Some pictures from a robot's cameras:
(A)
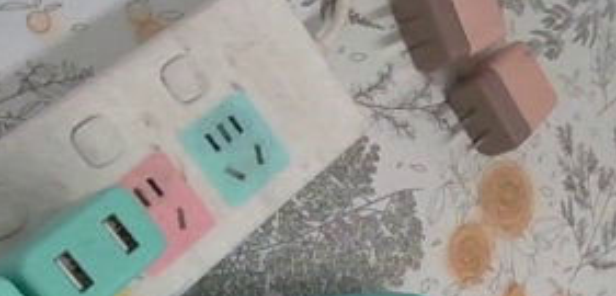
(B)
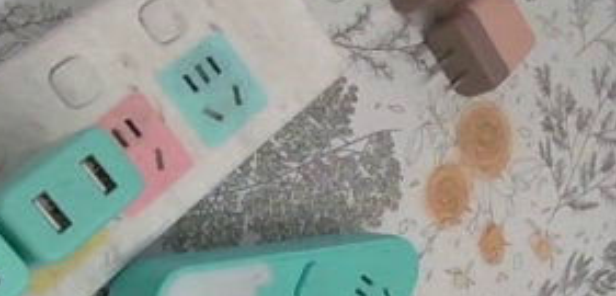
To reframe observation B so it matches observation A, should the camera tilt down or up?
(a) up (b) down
a
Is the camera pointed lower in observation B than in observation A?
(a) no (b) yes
b
